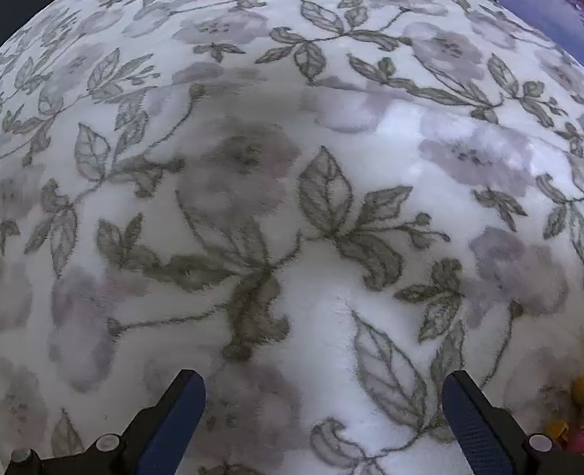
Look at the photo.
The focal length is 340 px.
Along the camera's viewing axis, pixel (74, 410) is 12.8 cm out.
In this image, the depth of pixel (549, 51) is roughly 22.1 cm.
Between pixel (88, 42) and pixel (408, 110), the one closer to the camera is pixel (408, 110).
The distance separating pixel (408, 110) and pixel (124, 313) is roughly 17.9 cm.
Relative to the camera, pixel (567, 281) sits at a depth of 14.4 cm.
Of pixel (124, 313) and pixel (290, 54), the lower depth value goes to pixel (124, 313).
